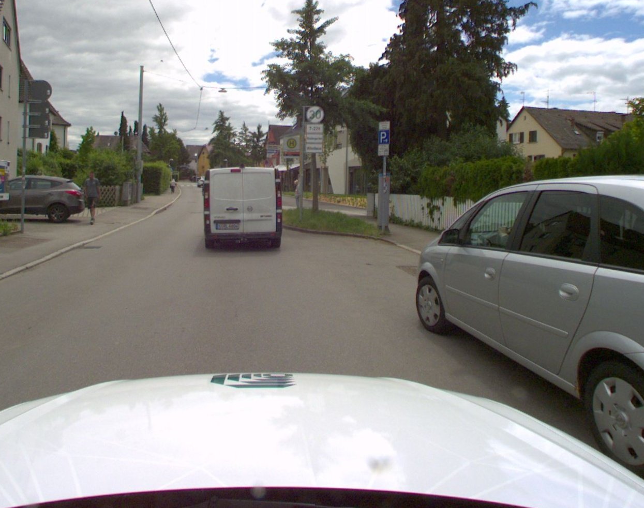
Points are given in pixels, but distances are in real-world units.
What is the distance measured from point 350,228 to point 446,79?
8.65 metres

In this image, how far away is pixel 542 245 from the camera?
4.17 m

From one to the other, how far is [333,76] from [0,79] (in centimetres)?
1985

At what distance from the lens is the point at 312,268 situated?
9.18m

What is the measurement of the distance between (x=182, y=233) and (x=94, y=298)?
8.87 meters

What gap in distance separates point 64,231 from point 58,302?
31.1 feet

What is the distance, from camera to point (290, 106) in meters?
17.5

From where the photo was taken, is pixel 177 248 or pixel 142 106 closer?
pixel 177 248

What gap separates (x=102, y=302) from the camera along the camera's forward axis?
6.51m

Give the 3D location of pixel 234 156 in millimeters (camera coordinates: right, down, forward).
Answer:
(-14052, -15095, 77028)

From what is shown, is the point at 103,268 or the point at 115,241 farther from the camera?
the point at 115,241

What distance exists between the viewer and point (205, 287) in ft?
24.4

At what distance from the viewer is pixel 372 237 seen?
1449cm

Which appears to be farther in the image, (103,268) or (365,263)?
(365,263)

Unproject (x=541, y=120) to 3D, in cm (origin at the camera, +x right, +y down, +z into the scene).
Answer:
(2390, -1491, 5857)

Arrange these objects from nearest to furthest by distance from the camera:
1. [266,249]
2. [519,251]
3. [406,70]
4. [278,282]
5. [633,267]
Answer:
[633,267], [519,251], [278,282], [266,249], [406,70]

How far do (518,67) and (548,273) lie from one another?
69.1ft

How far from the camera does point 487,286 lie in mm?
4272

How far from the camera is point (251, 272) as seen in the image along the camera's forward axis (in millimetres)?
8940

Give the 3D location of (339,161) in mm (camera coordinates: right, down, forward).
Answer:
(1469, -8950, 48874)

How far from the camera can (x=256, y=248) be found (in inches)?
471

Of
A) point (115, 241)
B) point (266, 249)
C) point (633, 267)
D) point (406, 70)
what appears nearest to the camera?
point (633, 267)

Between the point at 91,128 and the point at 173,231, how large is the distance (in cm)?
1997
